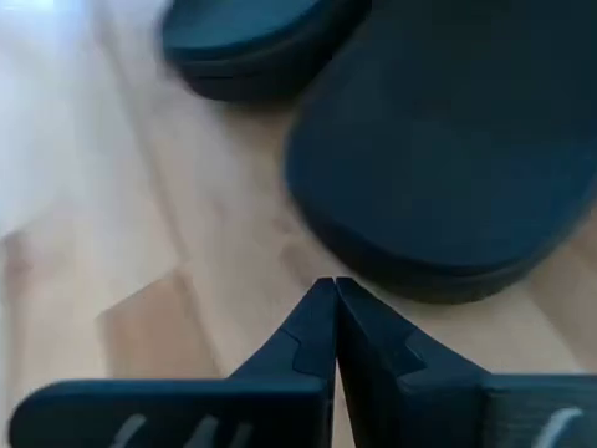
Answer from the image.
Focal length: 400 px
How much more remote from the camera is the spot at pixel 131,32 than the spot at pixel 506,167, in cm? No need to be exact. 12 centimetres
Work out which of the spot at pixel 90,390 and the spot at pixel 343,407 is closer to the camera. the spot at pixel 90,390
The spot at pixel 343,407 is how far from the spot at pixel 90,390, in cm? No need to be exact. 9 centimetres
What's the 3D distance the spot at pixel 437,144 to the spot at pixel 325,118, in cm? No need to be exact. 3 centimetres
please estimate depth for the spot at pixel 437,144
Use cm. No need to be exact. 10 centimetres
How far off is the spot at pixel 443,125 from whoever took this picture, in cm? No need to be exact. 10 centimetres
